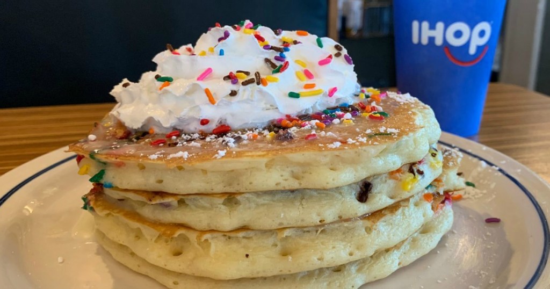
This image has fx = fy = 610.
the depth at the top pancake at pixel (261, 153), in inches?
Around 7.9 inches.
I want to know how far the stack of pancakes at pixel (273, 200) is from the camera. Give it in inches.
Looks like 8.3 inches.
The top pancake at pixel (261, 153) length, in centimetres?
Around 12.4 centimetres, longest side.
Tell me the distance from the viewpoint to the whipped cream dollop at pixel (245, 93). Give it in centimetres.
It's 23.2 centimetres away.
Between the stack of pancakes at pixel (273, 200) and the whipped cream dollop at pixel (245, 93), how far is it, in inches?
Around 1.8 inches.
